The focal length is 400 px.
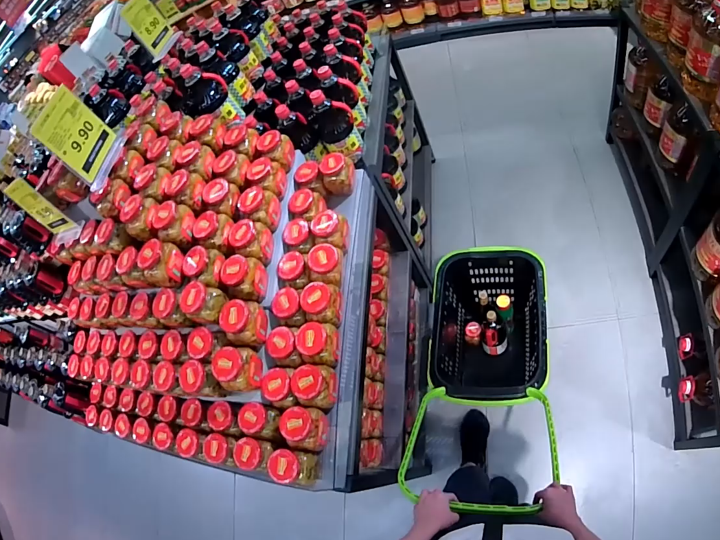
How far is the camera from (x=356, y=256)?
36.34 inches

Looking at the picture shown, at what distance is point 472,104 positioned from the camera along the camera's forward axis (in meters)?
2.324

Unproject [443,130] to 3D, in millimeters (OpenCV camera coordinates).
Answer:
(503, -856, 2291)

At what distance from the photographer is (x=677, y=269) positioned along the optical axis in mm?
1156

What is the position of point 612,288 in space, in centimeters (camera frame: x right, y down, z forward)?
(111.3, 8.1, 150.3)

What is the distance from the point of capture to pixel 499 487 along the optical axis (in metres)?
1.248

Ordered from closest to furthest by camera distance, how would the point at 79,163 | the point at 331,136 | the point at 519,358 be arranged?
1. the point at 79,163
2. the point at 331,136
3. the point at 519,358

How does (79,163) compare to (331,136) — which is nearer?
(79,163)

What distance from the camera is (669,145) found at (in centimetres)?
106.4

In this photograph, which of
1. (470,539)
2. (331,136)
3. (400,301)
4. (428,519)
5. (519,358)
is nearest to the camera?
(470,539)

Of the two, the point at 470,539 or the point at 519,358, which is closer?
the point at 470,539

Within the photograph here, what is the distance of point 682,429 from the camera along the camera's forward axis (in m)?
1.060

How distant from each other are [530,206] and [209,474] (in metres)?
2.212

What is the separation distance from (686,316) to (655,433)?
0.494 meters

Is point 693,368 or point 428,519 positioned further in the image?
point 693,368

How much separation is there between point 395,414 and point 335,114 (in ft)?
2.909

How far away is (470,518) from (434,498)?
9.1cm

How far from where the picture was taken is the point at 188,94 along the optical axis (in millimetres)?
980

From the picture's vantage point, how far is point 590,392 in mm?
1403

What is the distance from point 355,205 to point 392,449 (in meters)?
0.723

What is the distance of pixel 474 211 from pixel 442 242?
0.822 feet

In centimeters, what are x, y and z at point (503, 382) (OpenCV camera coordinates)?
(57.0, 45.2, 146.8)

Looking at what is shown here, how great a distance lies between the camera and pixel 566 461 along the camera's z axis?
1.325m
